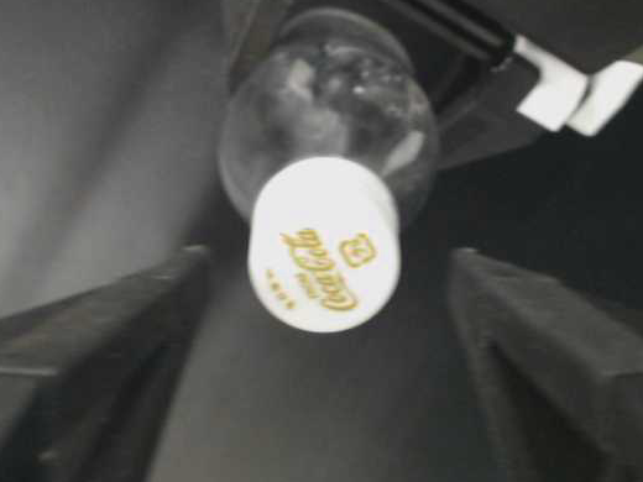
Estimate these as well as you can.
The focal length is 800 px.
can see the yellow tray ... No.
camera range to the spot at (501, 172) ... 36 cm.
bottle cap (x, y) ... (324, 244)
